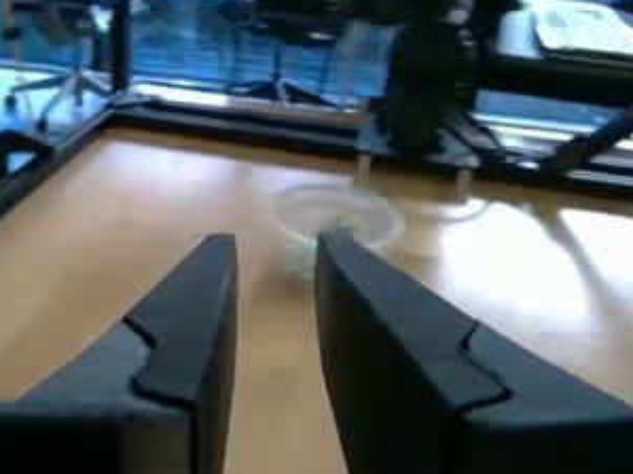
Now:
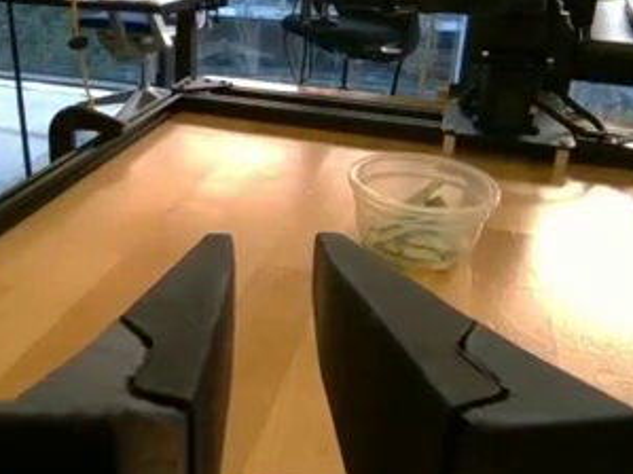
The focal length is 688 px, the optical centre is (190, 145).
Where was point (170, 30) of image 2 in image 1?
[105, 16]
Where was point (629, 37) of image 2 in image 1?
[532, 51]
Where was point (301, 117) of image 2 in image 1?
[229, 134]
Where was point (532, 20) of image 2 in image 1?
[442, 42]
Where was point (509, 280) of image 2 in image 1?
hidden
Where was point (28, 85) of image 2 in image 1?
out of view
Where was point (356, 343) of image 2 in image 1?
on the gripper
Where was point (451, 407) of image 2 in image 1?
on the gripper
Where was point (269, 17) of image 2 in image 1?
out of view
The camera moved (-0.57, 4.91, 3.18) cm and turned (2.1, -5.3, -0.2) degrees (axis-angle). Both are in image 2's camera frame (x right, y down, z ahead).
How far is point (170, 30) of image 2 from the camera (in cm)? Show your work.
Same point in image 1: (105, 16)
Lens distortion: small
Corrected for the turn = (105, 16) rotated by (-2.1, 5.3, 0.2) degrees = (170, 43)
Shift in y = 43 - 30 = 13 px
Pixels from centre = 43 - 145 = -102 px
Depth = (focal length * move down - pixels from centre * move ahead) / shift = (688 * 4.91 - (-102) * 3.18) / 13 = (3378.08 - (-324.36)) / 13 = 3702.44 / 13 = 284.8 cm
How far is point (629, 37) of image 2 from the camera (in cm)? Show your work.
Same point in image 1: (532, 51)
Lens distortion: small
Corrected for the turn = (532, 51) rotated by (-2.1, 5.3, 0.2) degrees = (614, 74)
Shift in y = 74 - 37 = 37 px
Pixels from centre = 74 - 145 = -71 px
Depth = (focal length * move down - pixels from centre * move ahead) / shift = (688 * 4.91 - (-71) * 3.18) / 37 = (3378.08 - (-225.78)) / 37 = 3603.86 / 37 = 97.4 cm
